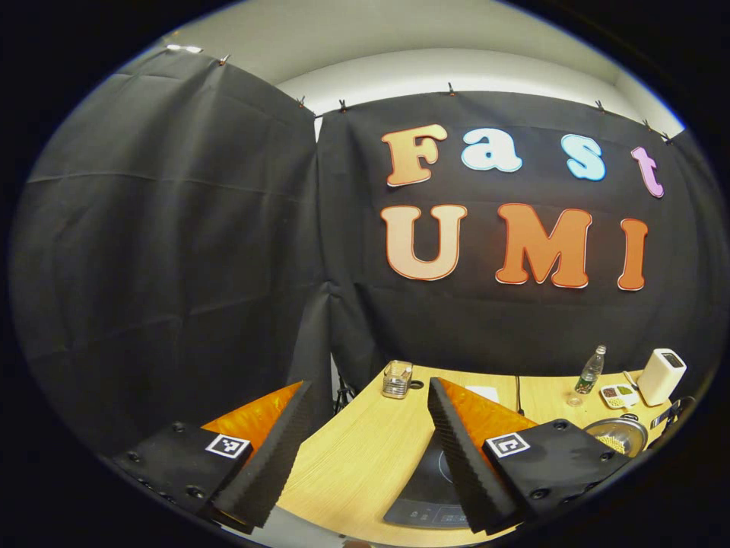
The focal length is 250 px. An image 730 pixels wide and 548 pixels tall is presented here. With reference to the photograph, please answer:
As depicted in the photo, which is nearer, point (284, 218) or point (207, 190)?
point (207, 190)

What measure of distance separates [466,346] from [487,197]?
579 mm

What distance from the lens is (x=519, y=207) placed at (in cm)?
61.5

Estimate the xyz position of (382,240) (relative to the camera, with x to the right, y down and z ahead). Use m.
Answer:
(0.062, -0.136, 0.872)

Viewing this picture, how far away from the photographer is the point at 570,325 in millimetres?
587

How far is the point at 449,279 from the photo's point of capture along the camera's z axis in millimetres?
766

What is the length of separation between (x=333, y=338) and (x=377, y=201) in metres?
0.652

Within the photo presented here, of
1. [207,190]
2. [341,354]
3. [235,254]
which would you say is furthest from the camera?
[341,354]

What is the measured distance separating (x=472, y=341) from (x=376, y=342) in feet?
1.365

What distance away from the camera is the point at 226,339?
0.549 metres

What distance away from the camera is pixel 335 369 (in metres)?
1.086

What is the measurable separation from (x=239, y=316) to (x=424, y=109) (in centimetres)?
102.0

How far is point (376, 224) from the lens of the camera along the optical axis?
0.873m

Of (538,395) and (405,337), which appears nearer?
(538,395)

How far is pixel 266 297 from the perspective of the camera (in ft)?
2.256

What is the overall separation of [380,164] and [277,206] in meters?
0.411

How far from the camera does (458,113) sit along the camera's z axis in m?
0.656

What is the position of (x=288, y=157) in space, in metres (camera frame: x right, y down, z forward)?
(-0.271, -0.465, 0.740)

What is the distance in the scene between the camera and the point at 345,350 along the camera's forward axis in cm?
100.5

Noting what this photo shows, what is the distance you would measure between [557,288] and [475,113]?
2.436 feet

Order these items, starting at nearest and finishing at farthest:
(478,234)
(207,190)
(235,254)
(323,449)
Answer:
(323,449) → (207,190) → (235,254) → (478,234)

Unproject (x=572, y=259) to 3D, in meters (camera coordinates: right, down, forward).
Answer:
(0.655, -0.058, 0.559)

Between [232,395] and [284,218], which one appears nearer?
[232,395]
